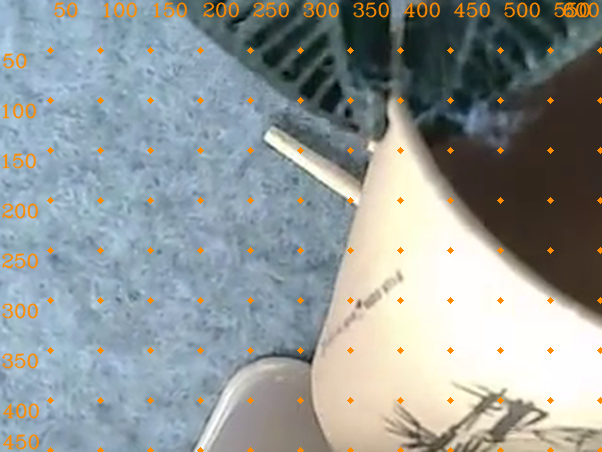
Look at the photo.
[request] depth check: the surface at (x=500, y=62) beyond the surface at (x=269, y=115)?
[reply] no
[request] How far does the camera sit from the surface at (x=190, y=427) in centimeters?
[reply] 25.8 cm
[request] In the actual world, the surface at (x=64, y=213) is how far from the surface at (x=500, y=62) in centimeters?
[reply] 16.4 cm
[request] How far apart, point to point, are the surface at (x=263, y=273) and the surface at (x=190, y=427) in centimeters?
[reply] 5.6 cm
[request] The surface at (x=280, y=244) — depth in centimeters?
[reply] 23.6 cm
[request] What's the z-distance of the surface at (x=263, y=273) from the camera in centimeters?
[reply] 23.9 cm
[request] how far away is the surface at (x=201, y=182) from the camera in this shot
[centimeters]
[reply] 23.5 cm
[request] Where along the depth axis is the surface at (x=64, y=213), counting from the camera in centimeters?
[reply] 24.4 cm
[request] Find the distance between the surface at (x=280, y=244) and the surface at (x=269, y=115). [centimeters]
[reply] 3.5 cm
